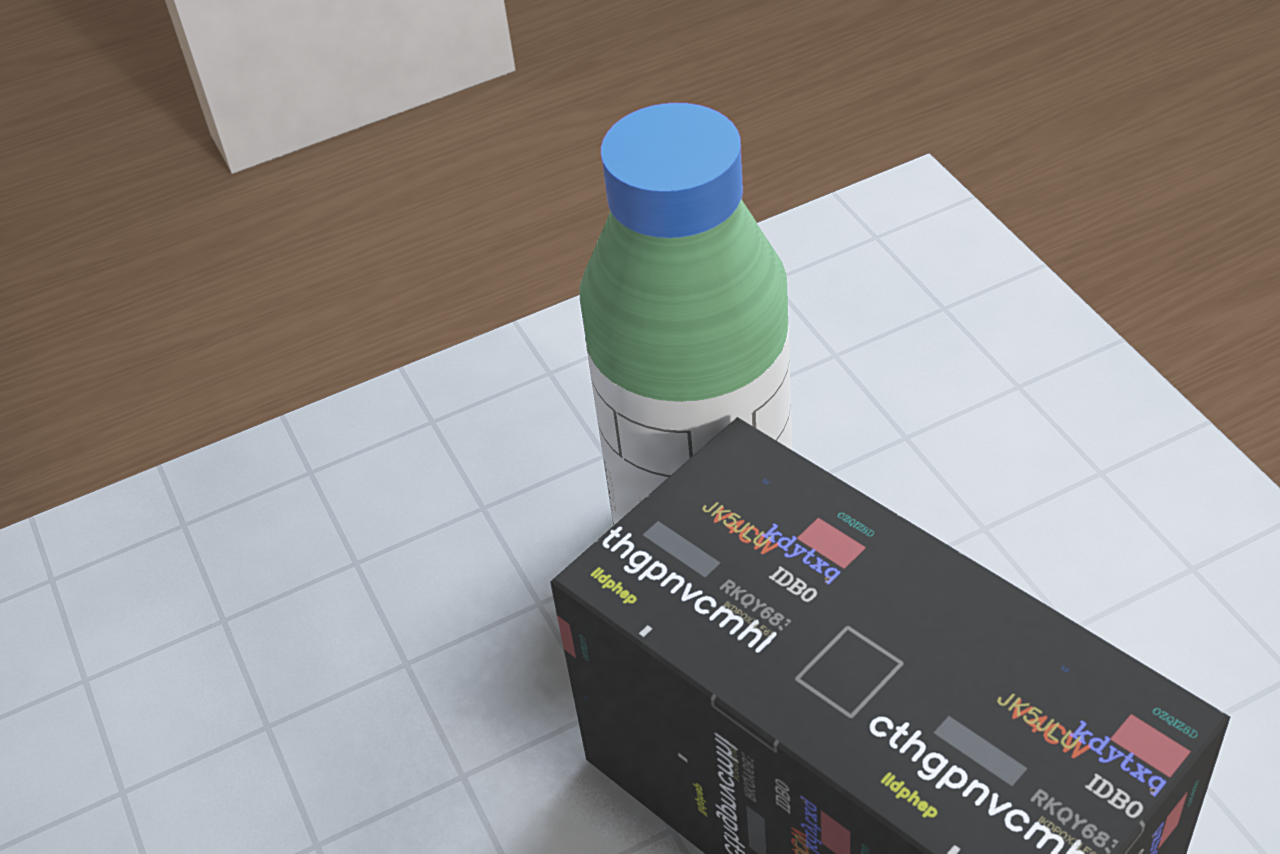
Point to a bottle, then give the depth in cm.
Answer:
[680,301], 37.0 cm

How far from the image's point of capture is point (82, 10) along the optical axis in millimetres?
1891

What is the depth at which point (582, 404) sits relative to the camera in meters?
0.50

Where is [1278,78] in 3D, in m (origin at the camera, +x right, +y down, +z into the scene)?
(0.619, -0.338, 1.632)

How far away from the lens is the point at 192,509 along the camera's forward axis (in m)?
0.48

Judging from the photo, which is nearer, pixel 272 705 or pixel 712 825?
pixel 712 825

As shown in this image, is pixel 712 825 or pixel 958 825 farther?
pixel 712 825

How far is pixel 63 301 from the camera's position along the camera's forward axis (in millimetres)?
1560

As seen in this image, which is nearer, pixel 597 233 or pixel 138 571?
pixel 138 571

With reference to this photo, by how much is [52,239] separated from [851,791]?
1.46m

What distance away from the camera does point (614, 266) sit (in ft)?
1.23

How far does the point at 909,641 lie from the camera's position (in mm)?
344

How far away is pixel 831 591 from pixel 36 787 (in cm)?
21.3

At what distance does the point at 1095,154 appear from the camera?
157.9cm

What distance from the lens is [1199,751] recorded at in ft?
1.05

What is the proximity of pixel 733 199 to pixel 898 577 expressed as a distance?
88mm

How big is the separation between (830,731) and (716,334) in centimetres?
9.4

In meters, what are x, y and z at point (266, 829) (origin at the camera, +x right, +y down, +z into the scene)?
(-0.091, 0.098, 0.412)
